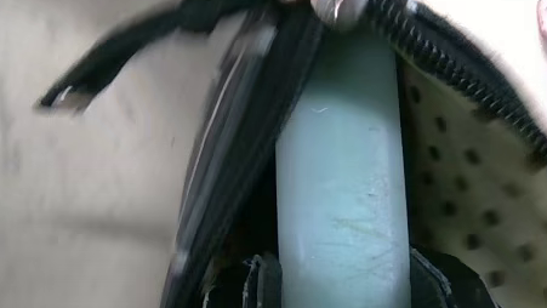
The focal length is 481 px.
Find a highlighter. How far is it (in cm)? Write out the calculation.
Pixel: (339, 215)
Edges: (282, 276), (409, 269)
Size in pixels = √((409 − 282)² + (276 − 269)²) = 127 px
Physical size ≈ 2.3 cm
Distance from the camera = focal length × physical size ÷ size in pixels = 481 × 2.3 ÷ 127 = 8.7 cm
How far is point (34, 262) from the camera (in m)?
0.15
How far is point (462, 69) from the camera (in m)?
0.08
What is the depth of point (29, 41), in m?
0.15
